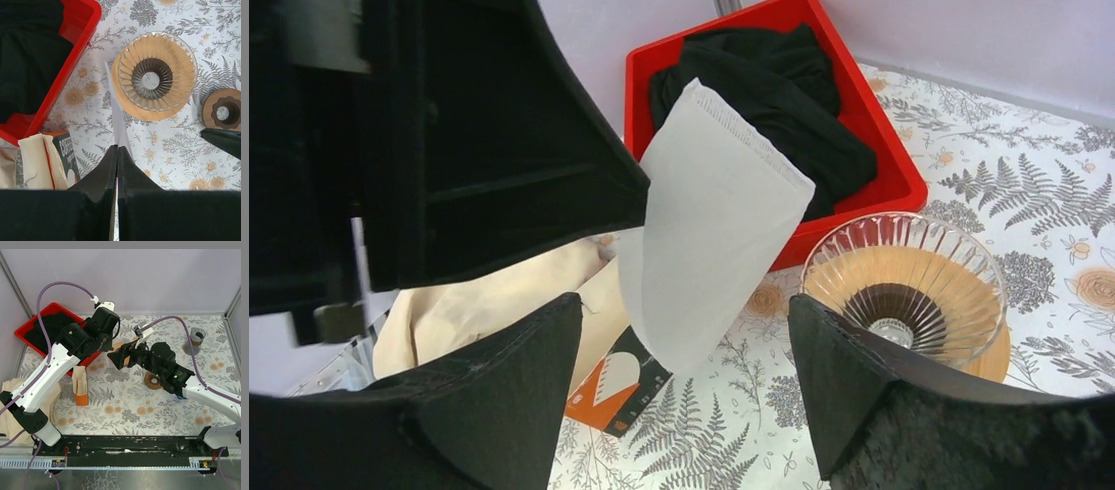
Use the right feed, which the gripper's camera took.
Please estimate the fingertips' distance from the filter @ column 708, row 246. I need it in cm.

2.2

